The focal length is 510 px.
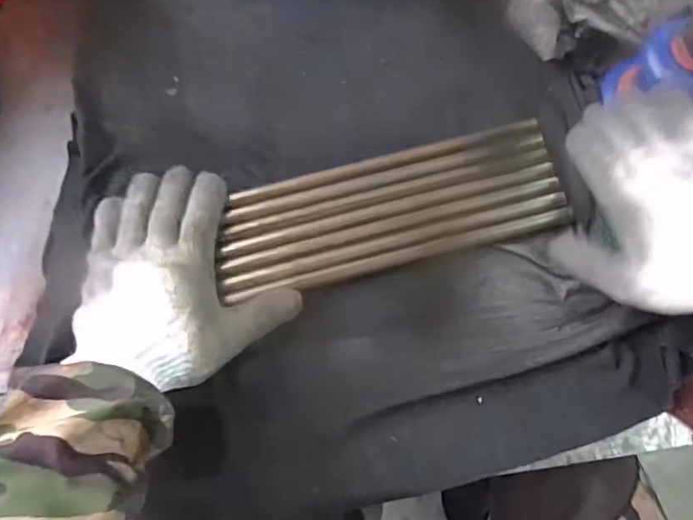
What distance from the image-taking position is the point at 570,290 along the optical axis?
0.378 metres

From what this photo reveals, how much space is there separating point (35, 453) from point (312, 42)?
392 mm

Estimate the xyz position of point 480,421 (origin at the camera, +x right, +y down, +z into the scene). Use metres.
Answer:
(0.095, 0.114, 0.351)

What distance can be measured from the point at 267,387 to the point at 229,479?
0.214 ft

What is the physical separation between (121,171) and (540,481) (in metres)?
0.453

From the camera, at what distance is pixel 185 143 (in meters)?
0.460

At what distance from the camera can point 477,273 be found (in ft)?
1.255

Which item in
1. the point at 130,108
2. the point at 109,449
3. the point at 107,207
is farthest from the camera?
the point at 130,108

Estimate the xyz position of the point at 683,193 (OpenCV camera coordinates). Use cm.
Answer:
(21.5, -4.3, 30.4)

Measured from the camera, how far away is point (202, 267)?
38.8 centimetres

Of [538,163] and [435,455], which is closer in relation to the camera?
[435,455]

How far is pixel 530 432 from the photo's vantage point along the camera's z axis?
346mm

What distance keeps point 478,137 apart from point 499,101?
0.148 ft

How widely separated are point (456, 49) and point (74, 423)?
40.9 cm

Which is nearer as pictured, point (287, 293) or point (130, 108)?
point (287, 293)

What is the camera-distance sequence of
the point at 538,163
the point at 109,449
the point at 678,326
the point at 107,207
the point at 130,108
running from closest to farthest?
the point at 109,449
the point at 678,326
the point at 538,163
the point at 107,207
the point at 130,108

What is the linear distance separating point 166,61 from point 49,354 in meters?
0.279

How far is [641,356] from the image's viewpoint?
349 millimetres

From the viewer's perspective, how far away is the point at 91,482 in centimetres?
26.7

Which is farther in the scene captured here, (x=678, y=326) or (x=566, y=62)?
(x=566, y=62)

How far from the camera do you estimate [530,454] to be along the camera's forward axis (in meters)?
0.341

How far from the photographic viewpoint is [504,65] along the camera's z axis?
1.455ft

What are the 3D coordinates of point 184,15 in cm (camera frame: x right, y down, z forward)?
(-15.6, -24.0, 51.8)
